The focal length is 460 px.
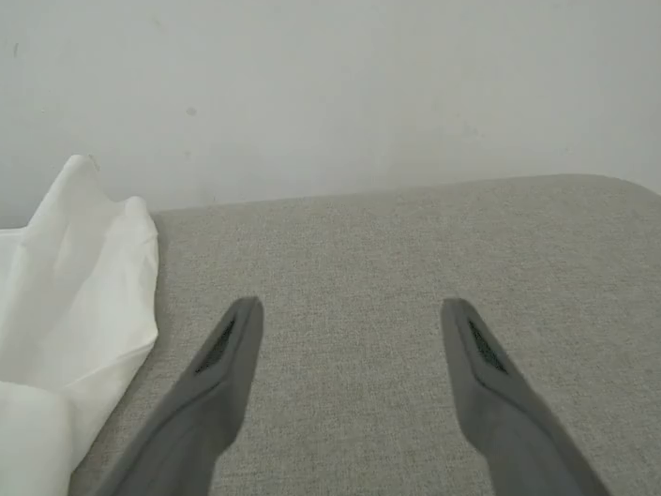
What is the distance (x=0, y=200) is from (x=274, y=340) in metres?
0.477

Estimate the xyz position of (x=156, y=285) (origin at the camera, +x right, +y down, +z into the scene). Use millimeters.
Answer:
(-118, 25, 317)

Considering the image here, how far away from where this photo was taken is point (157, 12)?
43.6cm

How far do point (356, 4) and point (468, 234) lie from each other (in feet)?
0.837

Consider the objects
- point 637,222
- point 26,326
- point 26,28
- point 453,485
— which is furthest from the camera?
point 26,28

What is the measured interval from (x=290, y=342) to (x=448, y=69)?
354 mm

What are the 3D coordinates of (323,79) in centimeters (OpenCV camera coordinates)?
(-0.7, -17.5, 48.0)

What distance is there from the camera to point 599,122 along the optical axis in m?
0.519

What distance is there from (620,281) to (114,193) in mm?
524

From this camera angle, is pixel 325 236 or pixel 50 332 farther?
pixel 325 236

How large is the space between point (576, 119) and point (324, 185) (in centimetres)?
30.1

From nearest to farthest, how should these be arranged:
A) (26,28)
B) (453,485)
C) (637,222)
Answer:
1. (453,485)
2. (637,222)
3. (26,28)

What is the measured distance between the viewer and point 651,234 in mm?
333

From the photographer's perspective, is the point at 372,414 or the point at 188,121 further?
the point at 188,121

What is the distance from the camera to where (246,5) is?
0.435m

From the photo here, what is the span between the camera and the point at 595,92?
49.7 cm

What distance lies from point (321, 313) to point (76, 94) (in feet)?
1.250

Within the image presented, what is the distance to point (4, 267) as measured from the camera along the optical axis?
1.199 ft

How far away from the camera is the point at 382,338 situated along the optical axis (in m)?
0.260

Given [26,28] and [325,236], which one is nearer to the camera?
[325,236]

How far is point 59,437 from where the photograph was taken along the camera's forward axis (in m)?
0.201

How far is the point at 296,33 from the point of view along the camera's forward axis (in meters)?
0.452

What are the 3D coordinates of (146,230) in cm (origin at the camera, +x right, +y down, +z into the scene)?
(-14.0, -1.4, 35.9)
